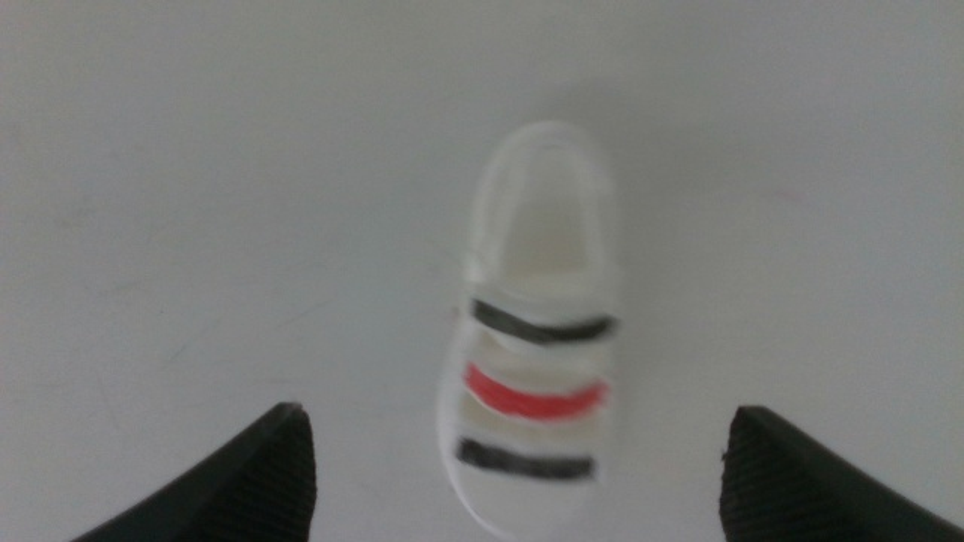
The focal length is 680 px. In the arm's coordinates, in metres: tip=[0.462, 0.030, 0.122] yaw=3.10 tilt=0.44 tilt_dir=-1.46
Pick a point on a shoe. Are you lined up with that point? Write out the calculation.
Shoe: at (530, 325)
Spot straight below the gripper: (524, 397)
Error right in the image ≈ 0.002 m
Error up in the image ≈ 0.022 m
Image right, in the arm's axes = (cos(yaw), sin(yaw)) = (cos(3.10), sin(3.10)) = (-0.999, 0.042)
Image up, in the arm's axes = (-sin(yaw), cos(yaw)) = (-0.042, -0.999)
Move = error right × image right + error up × image up = 0.002 × (-0.999, 0.042) + 0.022 × (-0.042, -0.999) = (-0.003, -0.022) m
Goal = tip + move = (0.462, 0.030) + (-0.003, -0.022) = (0.459, 0.008) m
Distance to move = √((-0.003)² + (-0.022)²) = 0.022 m
Lined up (within 0.02 m)? 0.022 ≥ 0.02, so no
